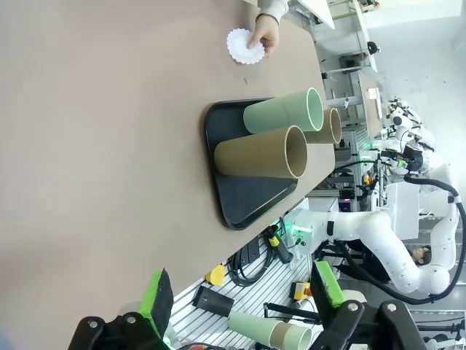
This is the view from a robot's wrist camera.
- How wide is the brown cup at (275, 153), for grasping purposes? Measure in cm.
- Roughly 7.0 cm.
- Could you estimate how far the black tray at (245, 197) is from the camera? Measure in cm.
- Maybe 57.2 cm.
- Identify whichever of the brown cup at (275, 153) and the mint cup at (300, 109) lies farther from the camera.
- It's the mint cup.
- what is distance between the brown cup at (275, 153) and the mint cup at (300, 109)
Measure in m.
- Best guess: 0.131 m.
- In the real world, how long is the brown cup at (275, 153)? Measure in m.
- close to 0.170 m
